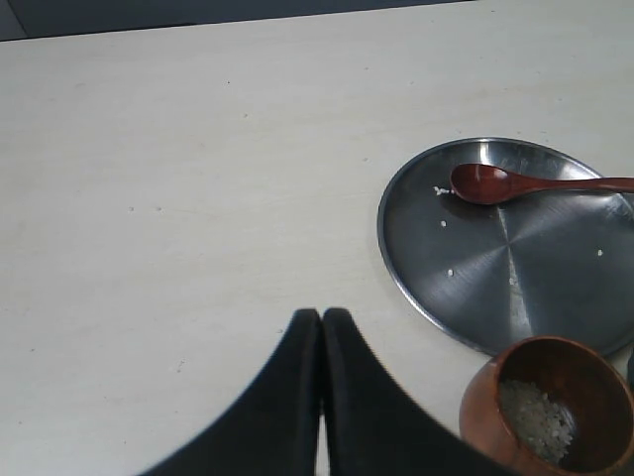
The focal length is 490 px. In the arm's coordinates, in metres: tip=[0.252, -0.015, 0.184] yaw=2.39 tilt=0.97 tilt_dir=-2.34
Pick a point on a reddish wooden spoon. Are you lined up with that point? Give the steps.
Reddish wooden spoon: pixel (480, 183)
Where the gripper would land if lowered straight down: (306, 468)
Gap right in the picture ≈ 0.141 m
Gap up in the picture ≈ 0.210 m
Picture right, in the arm's axes = (cos(yaw), sin(yaw)) = (cos(2.39), sin(2.39)) = (-0.731, 0.683)
Picture up, in the arm's axes = (-sin(yaw), cos(yaw)) = (-0.683, -0.731)
Move = gap right × picture right + gap up × picture up = 0.141 × (-0.731, 0.683) + 0.210 × (-0.683, -0.731) = (-0.247, -0.057) m
Target = tip + move = (0.252, -0.015) + (-0.247, -0.057) = (0.005, -0.072) m
Distance to move = √((-0.247)² + (-0.057)²) = 0.253 m
Lined up (within 0.02 m)? 0.253 ≥ 0.02, so no
